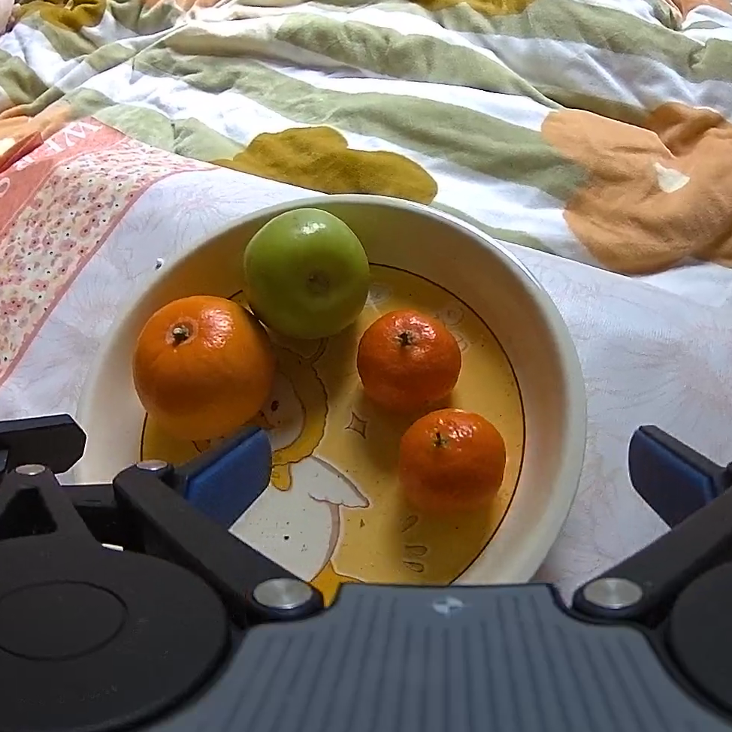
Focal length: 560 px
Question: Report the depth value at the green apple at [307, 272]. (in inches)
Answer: 8.3 in

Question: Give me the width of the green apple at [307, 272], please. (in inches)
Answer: 2.0 in

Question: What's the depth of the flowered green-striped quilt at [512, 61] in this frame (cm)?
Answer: 66.9 cm

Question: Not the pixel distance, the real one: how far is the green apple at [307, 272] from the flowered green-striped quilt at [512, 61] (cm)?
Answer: 56.1 cm

